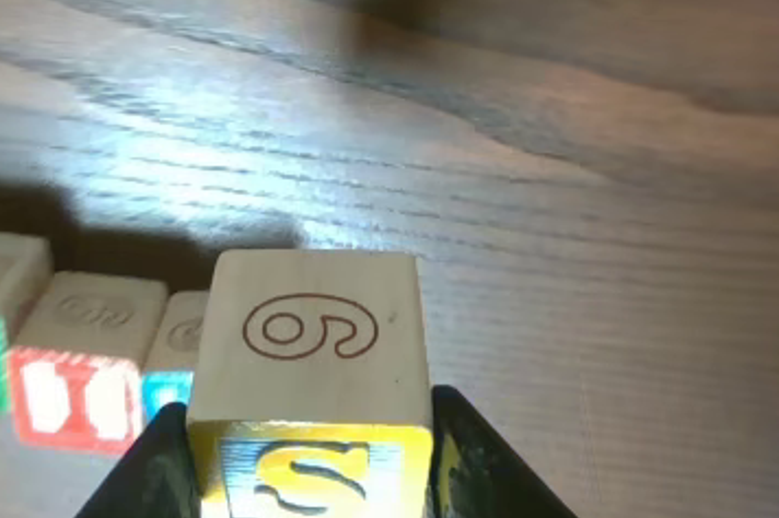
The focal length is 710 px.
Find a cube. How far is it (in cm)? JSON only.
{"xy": [311, 385], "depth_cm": 8.9}
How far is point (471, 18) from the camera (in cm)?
14.2
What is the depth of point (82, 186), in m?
0.169
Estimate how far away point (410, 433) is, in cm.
8.4
